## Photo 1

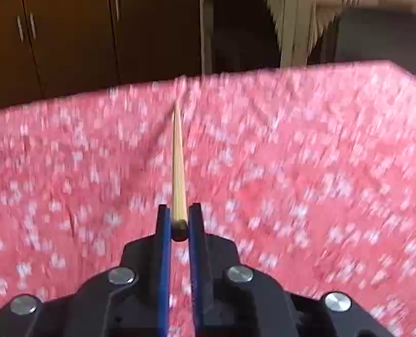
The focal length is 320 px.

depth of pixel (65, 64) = 1237 mm.
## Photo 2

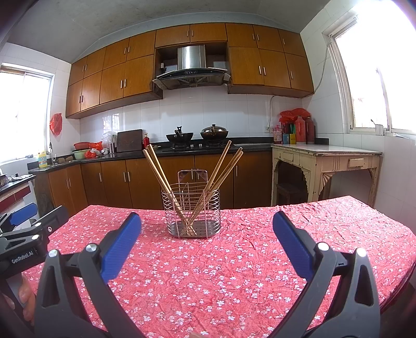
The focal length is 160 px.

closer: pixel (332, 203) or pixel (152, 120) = Pixel (332, 203).
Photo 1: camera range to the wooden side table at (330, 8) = 639 mm.
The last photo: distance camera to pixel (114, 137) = 2006 mm.
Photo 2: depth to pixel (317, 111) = 1562 mm.
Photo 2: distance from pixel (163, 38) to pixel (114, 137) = 1519 mm.
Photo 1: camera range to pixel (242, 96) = 382 mm.
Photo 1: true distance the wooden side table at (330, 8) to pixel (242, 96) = 458 mm.
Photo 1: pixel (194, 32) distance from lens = 1362 mm.
